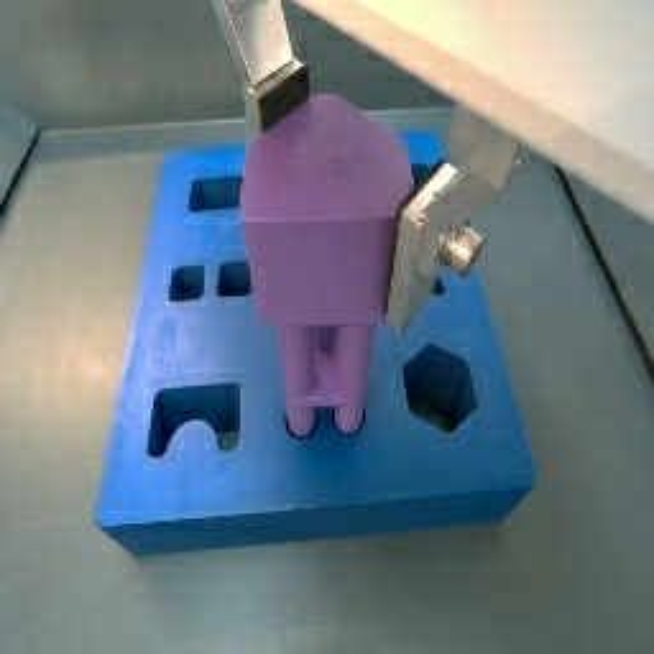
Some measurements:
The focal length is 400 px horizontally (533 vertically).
Of point 192,88 and the blue block at pixel 307,473, the one nearer the lens is the blue block at pixel 307,473.
The 3D distance between point 639,233 and the blue block at pixel 307,473 comes to 29.0 cm.
The segment joining point 192,88 and point 650,407 has a length of 44.5 cm.
